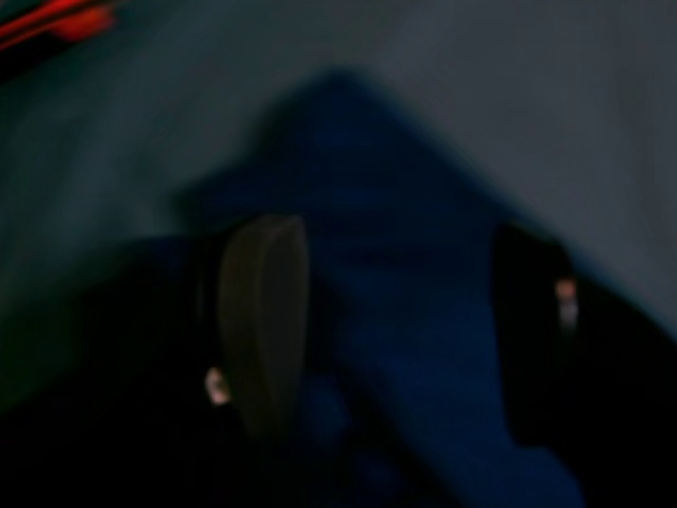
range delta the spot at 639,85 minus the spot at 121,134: -0.110 meters
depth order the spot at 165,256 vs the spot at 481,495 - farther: the spot at 165,256
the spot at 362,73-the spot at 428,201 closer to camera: the spot at 428,201
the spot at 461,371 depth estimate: 0.183 meters
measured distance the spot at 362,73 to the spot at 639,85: 0.124 meters
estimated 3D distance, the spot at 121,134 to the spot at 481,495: 0.266 meters
